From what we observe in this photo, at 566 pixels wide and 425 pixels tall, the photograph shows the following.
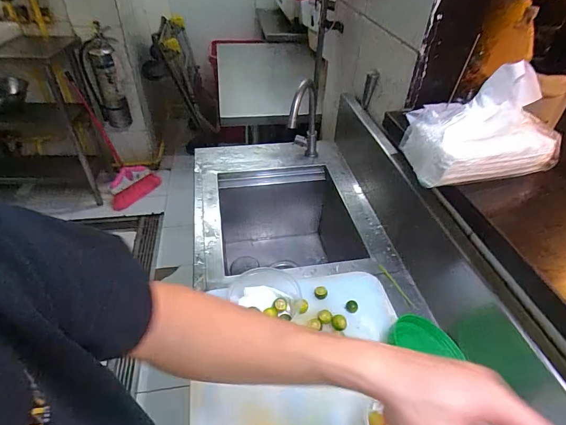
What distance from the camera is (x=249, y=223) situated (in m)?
1.056

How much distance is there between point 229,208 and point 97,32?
149.6 cm

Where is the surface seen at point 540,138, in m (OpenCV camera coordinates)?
(0.393, -0.113, 0.531)

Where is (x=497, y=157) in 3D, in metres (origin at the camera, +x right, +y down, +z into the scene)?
(0.313, -0.080, 0.509)

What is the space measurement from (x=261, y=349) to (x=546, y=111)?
2.409 ft

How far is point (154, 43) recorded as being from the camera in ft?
7.304

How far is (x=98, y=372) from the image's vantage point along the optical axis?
0.833 feet

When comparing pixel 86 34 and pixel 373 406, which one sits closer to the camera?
pixel 373 406

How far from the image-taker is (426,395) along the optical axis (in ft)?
0.792

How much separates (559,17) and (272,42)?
1596 millimetres

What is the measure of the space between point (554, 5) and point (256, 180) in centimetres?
106.2

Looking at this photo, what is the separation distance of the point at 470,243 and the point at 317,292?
0.259 meters

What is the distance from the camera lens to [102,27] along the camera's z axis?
75.86 inches

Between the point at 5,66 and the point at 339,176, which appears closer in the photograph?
the point at 339,176

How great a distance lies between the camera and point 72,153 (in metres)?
2.142

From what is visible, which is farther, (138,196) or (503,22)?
(138,196)

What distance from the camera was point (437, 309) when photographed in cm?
68.9

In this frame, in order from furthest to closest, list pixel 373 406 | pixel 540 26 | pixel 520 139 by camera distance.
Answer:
pixel 540 26, pixel 520 139, pixel 373 406

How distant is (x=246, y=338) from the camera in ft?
0.997

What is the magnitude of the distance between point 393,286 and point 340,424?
285 mm

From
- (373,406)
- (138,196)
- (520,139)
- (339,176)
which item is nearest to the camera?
(373,406)

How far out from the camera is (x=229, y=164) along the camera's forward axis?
96.1 centimetres

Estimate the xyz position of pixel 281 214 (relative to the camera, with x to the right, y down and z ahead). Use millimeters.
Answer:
(-5, 5, 1044)
